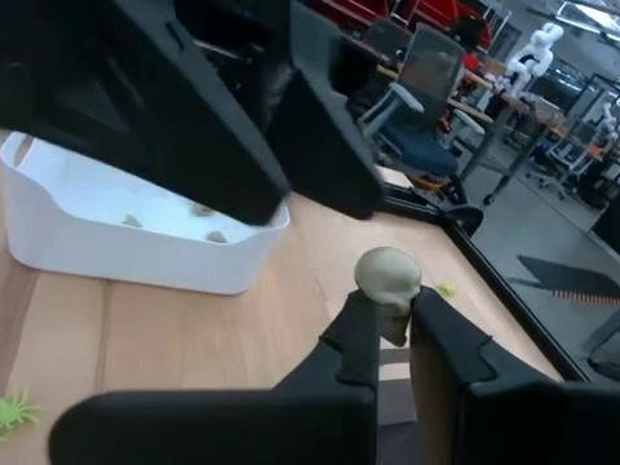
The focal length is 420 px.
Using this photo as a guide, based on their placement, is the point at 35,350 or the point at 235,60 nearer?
the point at 235,60

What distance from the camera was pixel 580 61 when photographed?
4437 millimetres

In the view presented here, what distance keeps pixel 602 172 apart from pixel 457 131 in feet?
8.091

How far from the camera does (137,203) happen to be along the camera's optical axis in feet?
1.350

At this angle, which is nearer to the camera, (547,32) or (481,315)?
(481,315)

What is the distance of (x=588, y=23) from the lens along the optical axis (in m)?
4.402

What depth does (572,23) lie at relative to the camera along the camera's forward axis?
4.424 m

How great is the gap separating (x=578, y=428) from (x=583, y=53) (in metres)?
5.705

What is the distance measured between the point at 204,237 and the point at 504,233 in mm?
3643

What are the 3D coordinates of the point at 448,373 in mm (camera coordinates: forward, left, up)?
(62, -21, -22)

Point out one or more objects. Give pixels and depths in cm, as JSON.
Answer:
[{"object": "white tray", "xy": [123, 233], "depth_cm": 30.2}, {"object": "pale tan skull trinket", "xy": [389, 279], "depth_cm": 9.9}]

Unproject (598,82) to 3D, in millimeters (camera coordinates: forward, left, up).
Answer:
(4308, -3173, 1658)

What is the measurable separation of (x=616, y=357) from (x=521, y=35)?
10.565 feet

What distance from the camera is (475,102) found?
3.499 meters

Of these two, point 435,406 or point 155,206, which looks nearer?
point 435,406

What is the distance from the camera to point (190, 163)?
0.302 feet

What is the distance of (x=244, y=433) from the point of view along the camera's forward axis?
0.037m

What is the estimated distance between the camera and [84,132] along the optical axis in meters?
0.105
